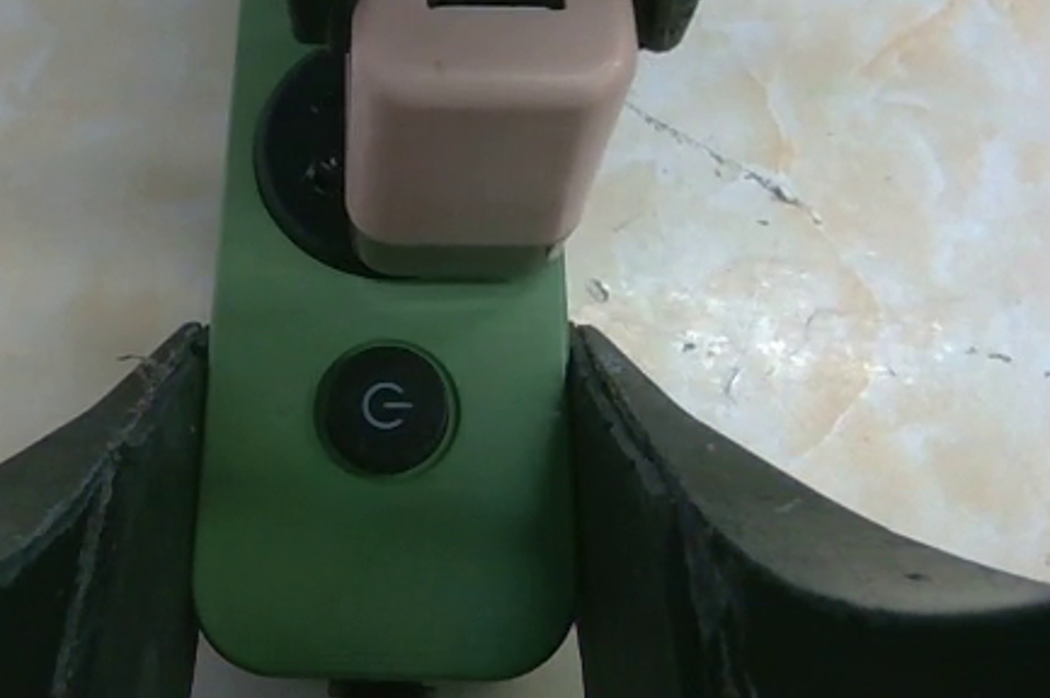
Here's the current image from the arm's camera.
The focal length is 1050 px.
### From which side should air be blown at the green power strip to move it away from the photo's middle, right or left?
Right.

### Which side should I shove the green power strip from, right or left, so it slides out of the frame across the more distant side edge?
Left.

